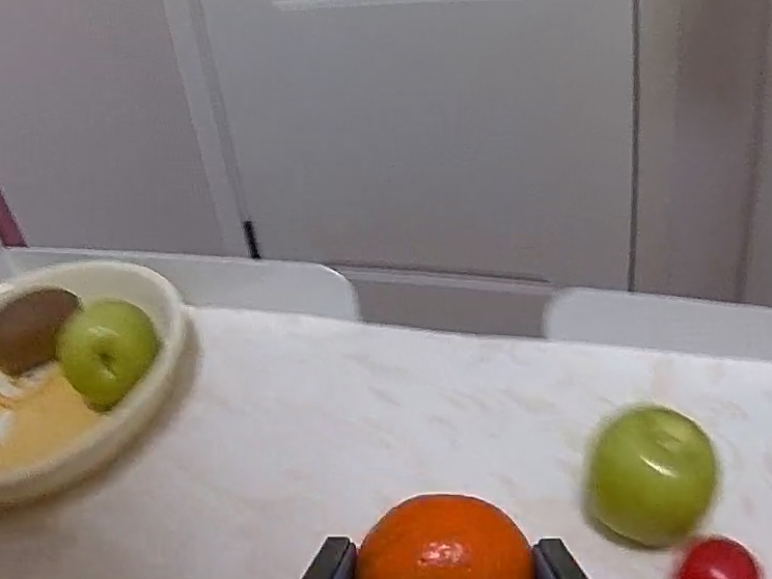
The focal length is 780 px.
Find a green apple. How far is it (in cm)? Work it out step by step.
Location: (649, 459)
Edges: (619, 536), (680, 414)
Span in the image = √((680 − 619)² + (536 − 414)²) = 136 px
Physical span ≈ 5.2 cm
Depth = focal length × physical span / span in the image = 780 × 5.2 / 136 = 29.8 cm
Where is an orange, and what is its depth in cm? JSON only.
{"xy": [447, 561], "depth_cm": 12.5}
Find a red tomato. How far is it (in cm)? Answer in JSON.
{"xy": [718, 571], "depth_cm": 25.4}
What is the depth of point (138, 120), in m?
1.246
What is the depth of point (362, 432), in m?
0.361
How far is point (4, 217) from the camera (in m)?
0.604
